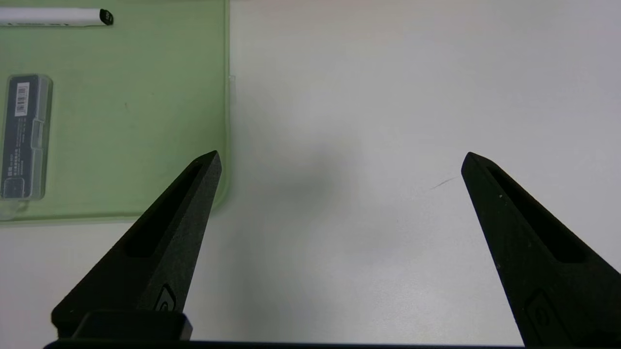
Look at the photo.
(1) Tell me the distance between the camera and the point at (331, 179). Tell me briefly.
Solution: Roughly 11.7 inches.
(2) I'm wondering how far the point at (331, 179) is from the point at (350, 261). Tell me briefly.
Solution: About 3.0 inches apart.
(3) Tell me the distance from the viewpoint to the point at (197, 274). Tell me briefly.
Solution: Roughly 11.4 inches.
